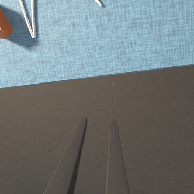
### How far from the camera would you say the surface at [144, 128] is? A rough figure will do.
112cm

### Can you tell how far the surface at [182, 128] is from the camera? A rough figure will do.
105cm

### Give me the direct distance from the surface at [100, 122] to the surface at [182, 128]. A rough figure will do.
50cm

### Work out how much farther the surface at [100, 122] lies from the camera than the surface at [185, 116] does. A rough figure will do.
17cm

